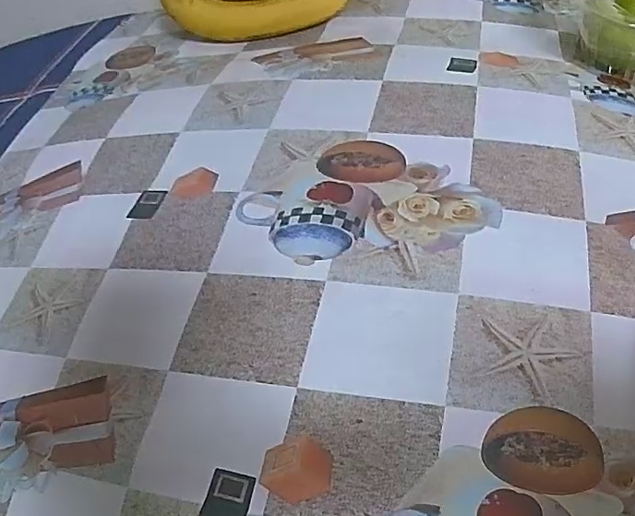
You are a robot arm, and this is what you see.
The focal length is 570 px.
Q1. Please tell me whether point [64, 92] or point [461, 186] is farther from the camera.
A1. point [64, 92]

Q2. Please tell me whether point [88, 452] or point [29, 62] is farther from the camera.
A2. point [29, 62]

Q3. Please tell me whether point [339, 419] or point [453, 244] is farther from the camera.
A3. point [453, 244]

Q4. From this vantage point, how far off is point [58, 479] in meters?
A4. 0.240 m

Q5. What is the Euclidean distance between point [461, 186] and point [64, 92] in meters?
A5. 0.390 m

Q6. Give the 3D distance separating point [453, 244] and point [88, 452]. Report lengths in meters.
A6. 0.213 m

